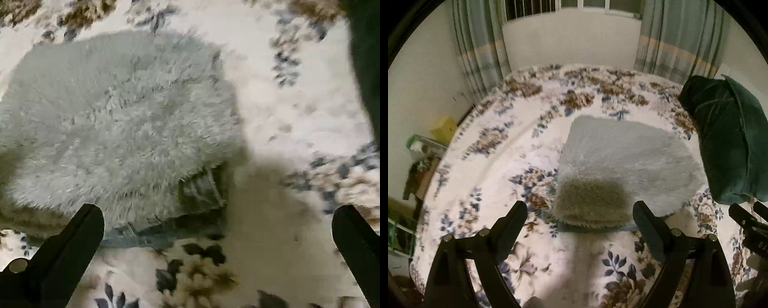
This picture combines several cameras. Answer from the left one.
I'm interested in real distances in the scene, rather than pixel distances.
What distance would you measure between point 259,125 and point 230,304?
271mm

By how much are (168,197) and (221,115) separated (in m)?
0.082

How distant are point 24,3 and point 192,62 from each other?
86.5cm

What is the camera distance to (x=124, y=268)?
0.349 metres

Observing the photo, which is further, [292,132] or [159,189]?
[292,132]

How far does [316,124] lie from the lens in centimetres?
41.0

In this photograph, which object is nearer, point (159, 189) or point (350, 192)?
point (159, 189)

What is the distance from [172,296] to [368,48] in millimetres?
504

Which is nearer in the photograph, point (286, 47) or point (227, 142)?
point (227, 142)

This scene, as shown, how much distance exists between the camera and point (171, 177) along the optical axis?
0.671 ft

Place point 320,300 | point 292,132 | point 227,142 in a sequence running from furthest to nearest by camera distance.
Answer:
1. point 292,132
2. point 320,300
3. point 227,142

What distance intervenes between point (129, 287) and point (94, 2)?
0.674 m

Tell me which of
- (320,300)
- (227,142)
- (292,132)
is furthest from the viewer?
(292,132)

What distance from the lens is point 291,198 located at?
36.8 centimetres

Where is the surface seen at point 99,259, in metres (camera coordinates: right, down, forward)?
(-0.130, 0.151, 0.356)

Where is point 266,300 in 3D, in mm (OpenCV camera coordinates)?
(94, 195, 313)

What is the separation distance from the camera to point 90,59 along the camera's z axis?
288 mm

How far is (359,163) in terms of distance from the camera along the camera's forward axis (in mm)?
372

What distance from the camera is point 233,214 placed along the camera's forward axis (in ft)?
1.210

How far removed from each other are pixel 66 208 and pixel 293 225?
11.31 inches

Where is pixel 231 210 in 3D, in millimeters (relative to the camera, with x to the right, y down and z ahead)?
(56, 79, 372)

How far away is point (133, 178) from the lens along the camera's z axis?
0.203 m

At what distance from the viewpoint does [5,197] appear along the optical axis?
20.7cm
